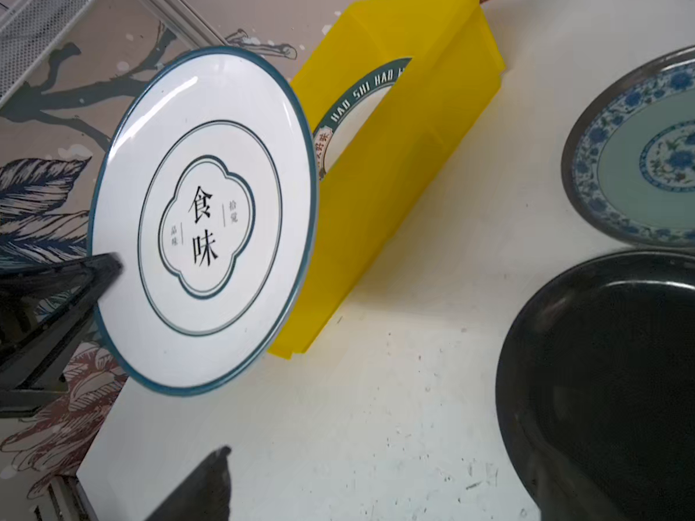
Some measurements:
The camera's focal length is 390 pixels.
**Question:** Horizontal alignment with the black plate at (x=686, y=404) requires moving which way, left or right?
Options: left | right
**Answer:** right

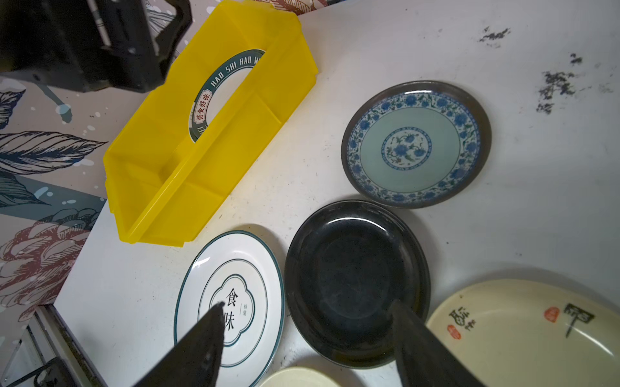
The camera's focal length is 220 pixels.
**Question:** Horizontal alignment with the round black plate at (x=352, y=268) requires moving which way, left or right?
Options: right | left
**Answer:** right

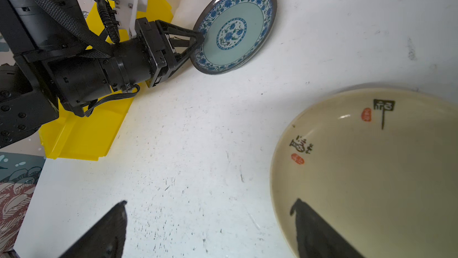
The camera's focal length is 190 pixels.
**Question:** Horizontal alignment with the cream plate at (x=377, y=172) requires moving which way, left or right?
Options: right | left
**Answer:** right

